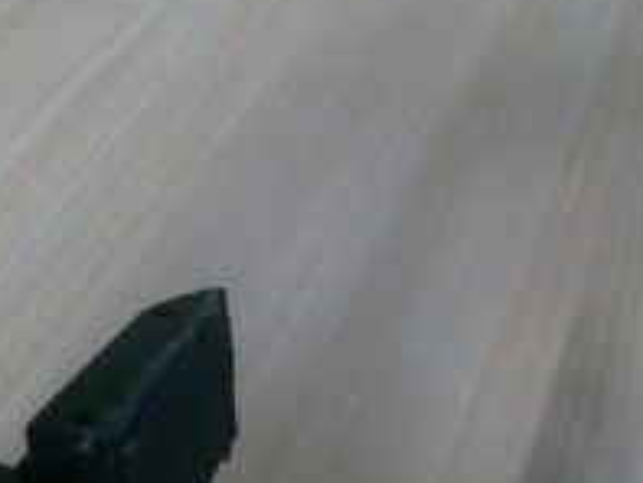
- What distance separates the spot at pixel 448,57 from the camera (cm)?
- Roughly 19.4 cm from the viewpoint.
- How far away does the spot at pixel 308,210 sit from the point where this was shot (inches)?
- About 6.5 in from the camera.
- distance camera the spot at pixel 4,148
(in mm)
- About 181 mm from the camera.
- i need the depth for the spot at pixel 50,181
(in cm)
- The camera is 17.4 cm from the spot at pixel 50,181.
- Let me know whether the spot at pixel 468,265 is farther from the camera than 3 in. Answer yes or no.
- yes
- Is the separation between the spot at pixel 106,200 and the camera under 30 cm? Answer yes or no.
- yes
